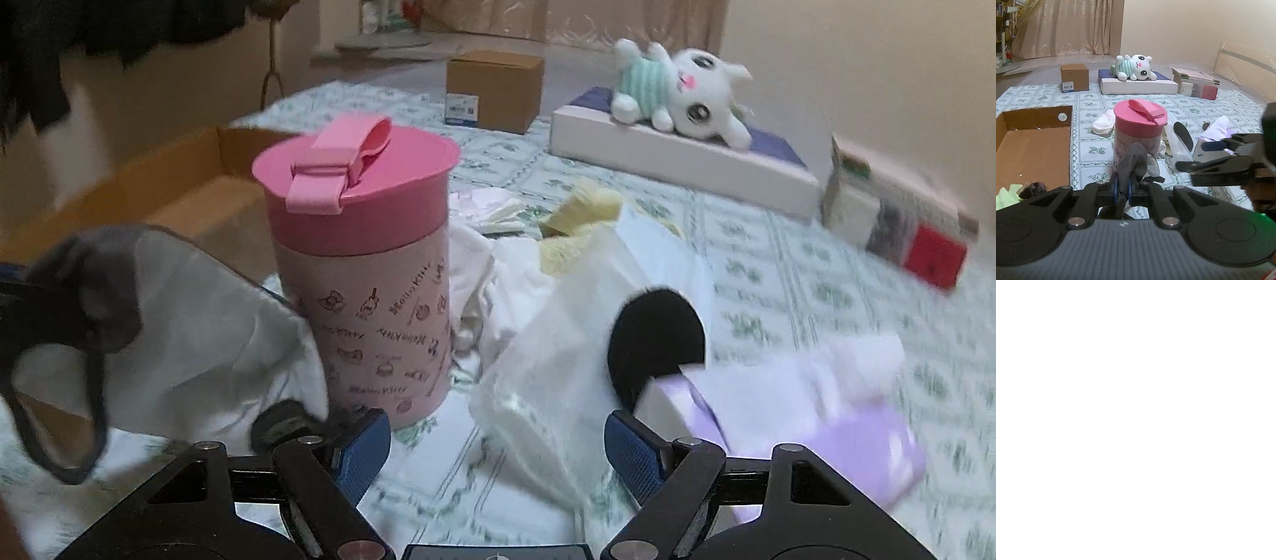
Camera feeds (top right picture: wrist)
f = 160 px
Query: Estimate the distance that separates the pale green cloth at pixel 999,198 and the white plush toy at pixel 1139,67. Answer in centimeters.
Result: The distance is about 67.1 cm.
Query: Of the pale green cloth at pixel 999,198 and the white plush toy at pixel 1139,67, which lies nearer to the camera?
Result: The pale green cloth, I think.
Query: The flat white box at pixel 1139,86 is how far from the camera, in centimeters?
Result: Roughly 67.6 cm from the viewpoint.
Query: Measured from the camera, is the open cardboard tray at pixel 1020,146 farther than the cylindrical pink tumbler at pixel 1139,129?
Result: Yes.
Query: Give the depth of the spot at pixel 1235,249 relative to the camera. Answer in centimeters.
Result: Close to 3.8 cm.
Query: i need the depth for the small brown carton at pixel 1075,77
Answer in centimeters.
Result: 62.0 cm.
